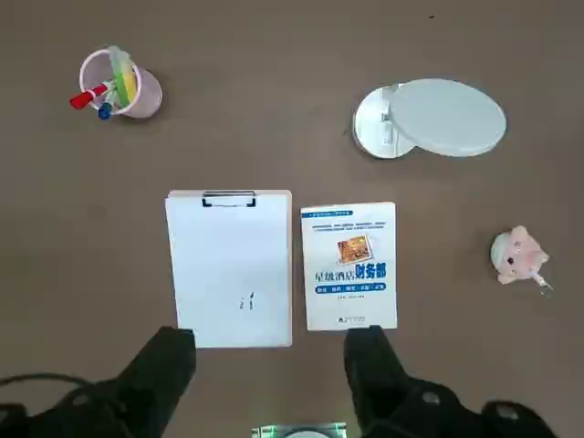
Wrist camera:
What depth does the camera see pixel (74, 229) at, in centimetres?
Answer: Pixel (74, 229) sits about 64.6 cm away.
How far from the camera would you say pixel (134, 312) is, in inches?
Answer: Maybe 26.7 in.
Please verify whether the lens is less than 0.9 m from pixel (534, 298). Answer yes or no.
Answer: yes
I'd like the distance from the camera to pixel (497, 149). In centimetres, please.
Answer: Approximately 62.8 cm.
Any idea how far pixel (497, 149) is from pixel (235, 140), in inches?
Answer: About 18.4 in apart.
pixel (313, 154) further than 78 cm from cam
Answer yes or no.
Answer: no
